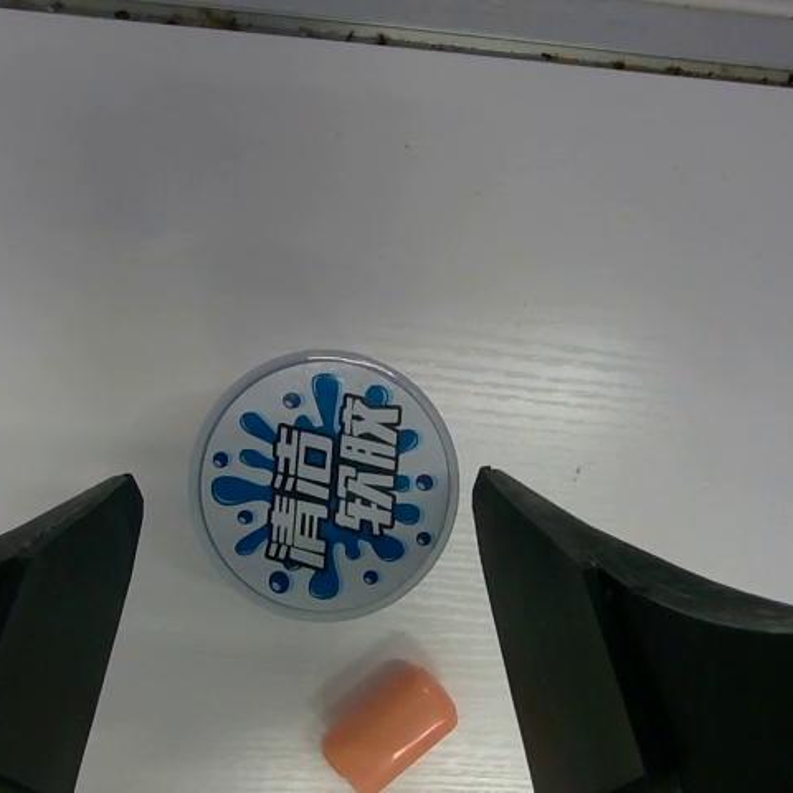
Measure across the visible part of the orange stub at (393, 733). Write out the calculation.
Physical size ≈ 2.4 cm
Edges: (362, 702), (417, 757)
Size in pixels = √((417 − 362)² + (757 − 702)²) = 78 px
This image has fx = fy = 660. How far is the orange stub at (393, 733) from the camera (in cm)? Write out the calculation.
Distance from the camera = focal length × physical size / size in pixels = 660 × 2.4 / 78 = 20.3 cm
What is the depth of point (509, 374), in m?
0.228
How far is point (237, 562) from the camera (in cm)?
15.2
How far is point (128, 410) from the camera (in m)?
0.220
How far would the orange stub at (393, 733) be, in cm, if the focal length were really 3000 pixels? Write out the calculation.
Distance from the camera = focal length × physical size / size in pixels = 3000 × 2.4 / 78 = 92.3 cm
